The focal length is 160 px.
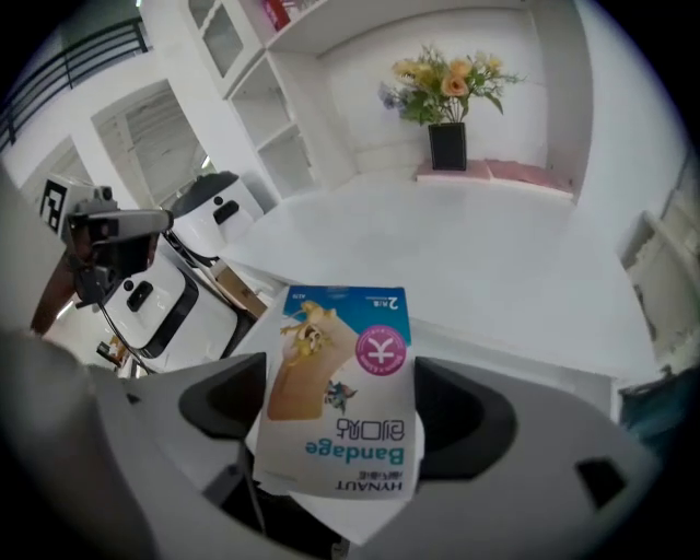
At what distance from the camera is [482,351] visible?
123 mm

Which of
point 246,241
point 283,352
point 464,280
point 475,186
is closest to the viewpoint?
point 283,352

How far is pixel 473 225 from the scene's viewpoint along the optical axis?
211 millimetres

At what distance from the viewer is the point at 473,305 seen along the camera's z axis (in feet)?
0.46

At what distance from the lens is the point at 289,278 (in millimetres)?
267

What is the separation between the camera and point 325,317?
10.5cm

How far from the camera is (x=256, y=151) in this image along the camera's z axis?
1.695 feet

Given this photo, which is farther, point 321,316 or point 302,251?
point 302,251

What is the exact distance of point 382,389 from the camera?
3.20 inches

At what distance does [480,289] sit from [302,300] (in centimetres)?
18.2

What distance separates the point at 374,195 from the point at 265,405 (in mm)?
450

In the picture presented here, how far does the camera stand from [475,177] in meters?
0.29

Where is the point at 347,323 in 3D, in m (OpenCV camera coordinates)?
(0.003, 0.027, 0.102)

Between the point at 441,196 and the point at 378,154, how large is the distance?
392 millimetres

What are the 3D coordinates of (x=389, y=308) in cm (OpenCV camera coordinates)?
(3.2, 1.9, 10.5)

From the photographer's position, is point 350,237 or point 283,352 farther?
point 350,237

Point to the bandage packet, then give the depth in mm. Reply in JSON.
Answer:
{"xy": [342, 388], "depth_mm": 82}

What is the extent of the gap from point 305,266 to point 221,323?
1.01 meters
